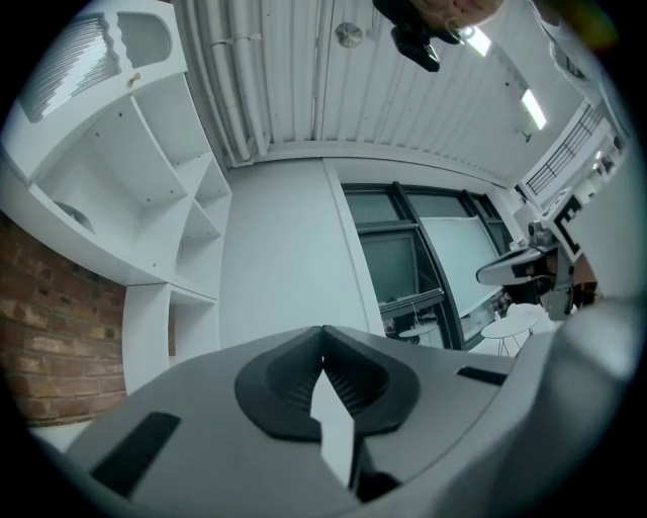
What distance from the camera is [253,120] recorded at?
0.828 m

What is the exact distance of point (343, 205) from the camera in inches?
47.75

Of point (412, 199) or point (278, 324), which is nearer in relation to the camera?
point (278, 324)

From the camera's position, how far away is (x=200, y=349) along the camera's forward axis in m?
0.454

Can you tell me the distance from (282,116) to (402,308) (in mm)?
2071

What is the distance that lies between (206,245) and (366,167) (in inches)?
67.48

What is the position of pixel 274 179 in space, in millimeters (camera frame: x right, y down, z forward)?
(-445, -707, 1294)

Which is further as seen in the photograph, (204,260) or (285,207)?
(285,207)

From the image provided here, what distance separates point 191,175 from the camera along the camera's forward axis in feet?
1.538

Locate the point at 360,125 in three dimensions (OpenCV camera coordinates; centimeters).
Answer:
(40.6, -139.4, 131.8)

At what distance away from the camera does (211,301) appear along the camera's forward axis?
1.724ft

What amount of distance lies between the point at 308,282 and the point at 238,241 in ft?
1.928

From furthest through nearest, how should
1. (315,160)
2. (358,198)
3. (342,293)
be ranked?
(358,198)
(315,160)
(342,293)

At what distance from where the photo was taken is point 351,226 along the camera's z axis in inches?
44.67

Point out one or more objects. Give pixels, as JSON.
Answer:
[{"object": "window", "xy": [424, 263]}, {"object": "white shelves", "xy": [152, 199]}]

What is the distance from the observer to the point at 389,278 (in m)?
1.451

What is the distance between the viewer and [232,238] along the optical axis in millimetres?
1009

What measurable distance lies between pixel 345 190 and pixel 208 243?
61.90 inches
